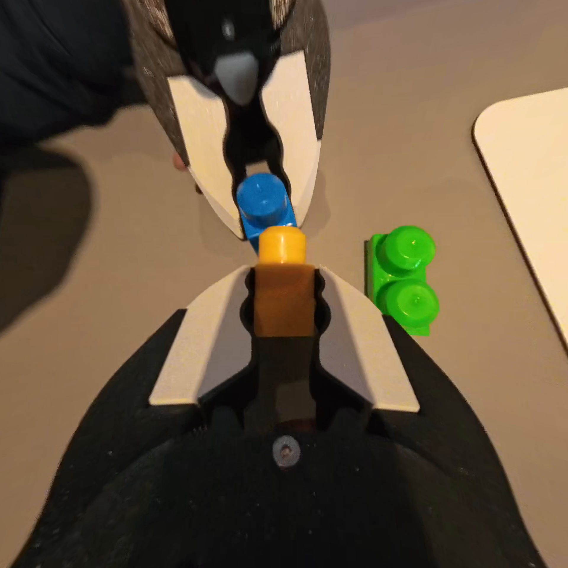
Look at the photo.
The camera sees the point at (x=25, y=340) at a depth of 18.3 centimetres.
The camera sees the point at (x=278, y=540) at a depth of 3.9 centimetres.
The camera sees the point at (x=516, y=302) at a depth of 15.4 centimetres.
